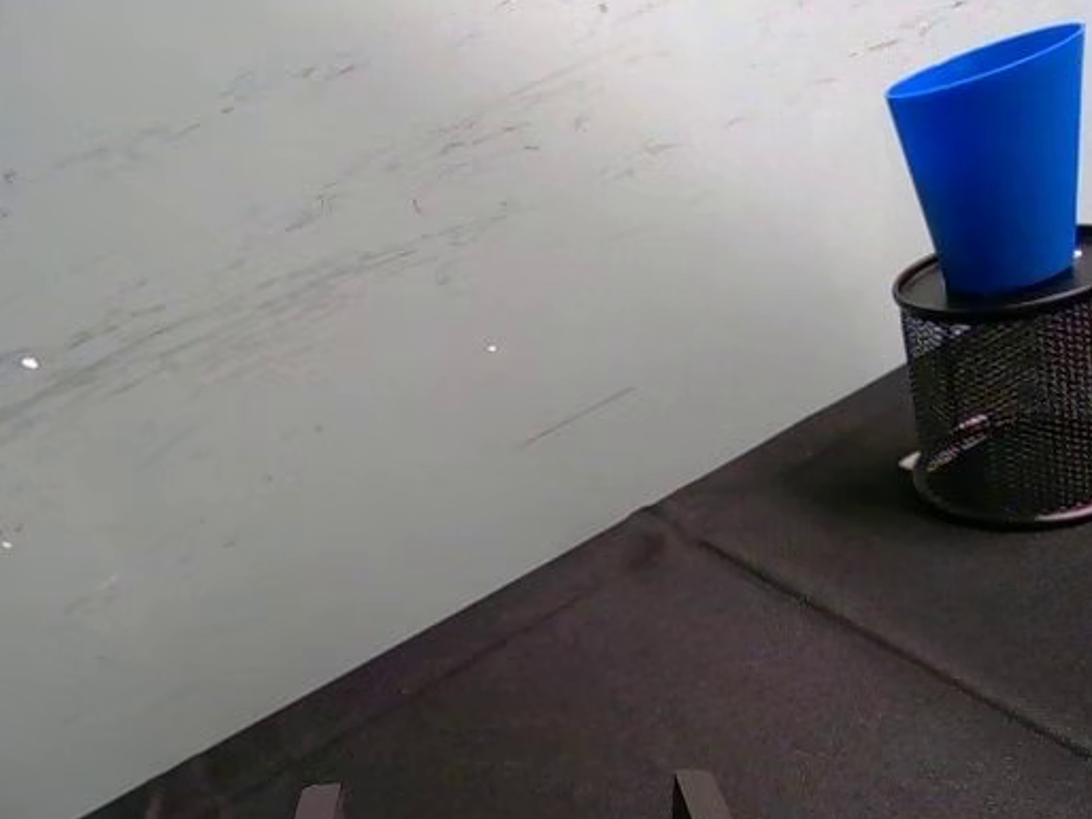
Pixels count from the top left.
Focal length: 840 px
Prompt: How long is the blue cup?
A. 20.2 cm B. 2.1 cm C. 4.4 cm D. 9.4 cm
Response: D.

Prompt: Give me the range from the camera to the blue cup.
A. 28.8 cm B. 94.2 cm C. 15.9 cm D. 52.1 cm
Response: A.

